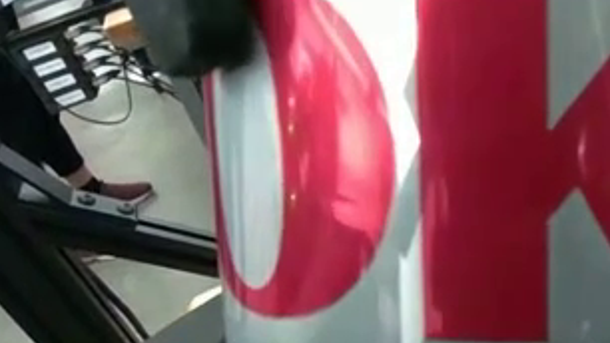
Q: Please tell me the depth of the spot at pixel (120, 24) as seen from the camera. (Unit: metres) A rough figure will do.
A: About 1.74 m.
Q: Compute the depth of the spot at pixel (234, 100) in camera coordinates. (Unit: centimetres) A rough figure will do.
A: About 6 cm.
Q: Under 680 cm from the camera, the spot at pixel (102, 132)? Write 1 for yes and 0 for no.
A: 1
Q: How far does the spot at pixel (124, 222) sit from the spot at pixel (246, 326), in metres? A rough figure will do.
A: About 0.33 m.
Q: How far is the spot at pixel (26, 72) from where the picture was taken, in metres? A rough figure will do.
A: About 1.88 m.
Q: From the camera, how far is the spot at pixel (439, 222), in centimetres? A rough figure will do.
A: About 5 cm.
